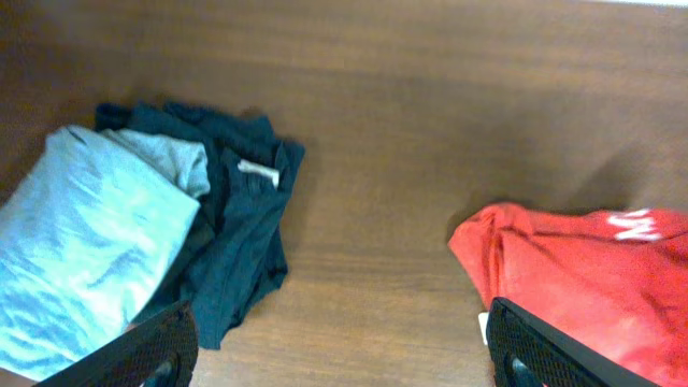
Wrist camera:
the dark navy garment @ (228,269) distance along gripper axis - 21 cm.
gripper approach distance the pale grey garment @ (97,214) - 21 cm.
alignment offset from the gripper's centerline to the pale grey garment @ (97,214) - Left 23 cm, down 9 cm.
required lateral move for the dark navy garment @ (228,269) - Left.
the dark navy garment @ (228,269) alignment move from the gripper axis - Left 12 cm, down 15 cm.
